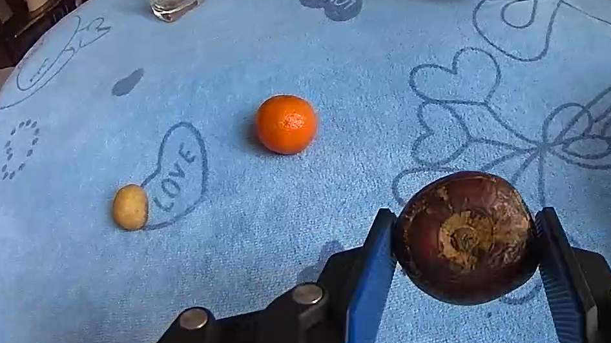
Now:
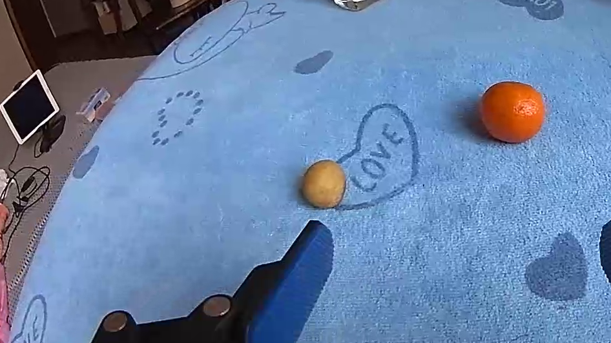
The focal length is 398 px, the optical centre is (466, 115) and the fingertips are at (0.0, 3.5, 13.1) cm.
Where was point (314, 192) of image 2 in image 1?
[122, 216]
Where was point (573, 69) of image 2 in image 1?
[356, 73]
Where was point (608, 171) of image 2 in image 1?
[378, 176]
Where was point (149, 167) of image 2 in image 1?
[2, 202]
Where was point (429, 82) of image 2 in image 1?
[220, 97]
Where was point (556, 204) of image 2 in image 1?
[324, 212]
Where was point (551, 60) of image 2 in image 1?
[336, 65]
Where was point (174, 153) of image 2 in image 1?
[19, 187]
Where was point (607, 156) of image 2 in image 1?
[378, 161]
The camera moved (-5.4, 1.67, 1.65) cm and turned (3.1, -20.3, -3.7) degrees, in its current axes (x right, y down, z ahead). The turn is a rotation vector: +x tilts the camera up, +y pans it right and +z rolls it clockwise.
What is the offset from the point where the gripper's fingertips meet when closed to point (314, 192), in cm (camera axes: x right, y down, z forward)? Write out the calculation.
In image 1: (122, 216)
Lens distortion: too large to triangulate
Depth by eye ≈ 19.8 cm
Right of the camera ≈ -8.1 cm
Down from the camera ≈ 4.1 cm
From the fingertips = (right, down, depth) - fingertips = (-8.1, 4.1, 19.8) - (0.0, 3.5, 13.1) = (-8.1, 0.6, 6.7) cm
Between the fingers? no
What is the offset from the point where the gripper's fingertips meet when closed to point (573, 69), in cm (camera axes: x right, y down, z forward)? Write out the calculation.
In image 1: (356, 73)
Lens distortion: too large to triangulate
Depth by eye ≈ 28.8 cm
Right of the camera ≈ 8.0 cm
Down from the camera ≈ -3.4 cm
From the fingertips = (right, down, depth) - fingertips = (8.0, -3.4, 28.8) - (0.0, 3.5, 13.1) = (8.0, -6.9, 15.7) cm
Between the fingers? no
